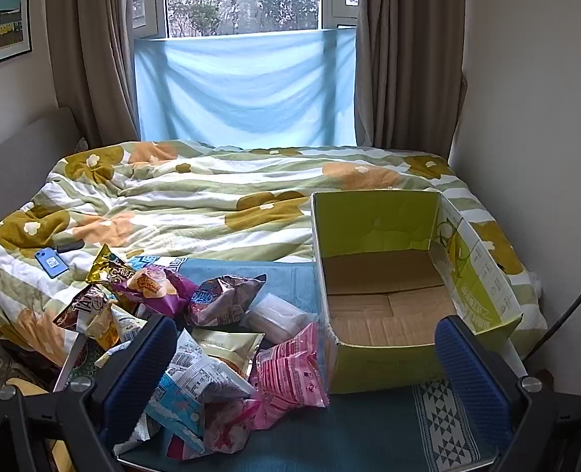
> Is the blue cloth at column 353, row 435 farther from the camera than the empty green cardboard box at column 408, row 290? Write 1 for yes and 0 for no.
0
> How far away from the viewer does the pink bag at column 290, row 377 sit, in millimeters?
315
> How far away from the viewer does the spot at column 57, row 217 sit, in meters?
0.903
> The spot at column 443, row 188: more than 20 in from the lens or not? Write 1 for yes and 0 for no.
1
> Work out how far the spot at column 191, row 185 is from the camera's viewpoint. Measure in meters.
1.135
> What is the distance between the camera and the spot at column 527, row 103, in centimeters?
78.9
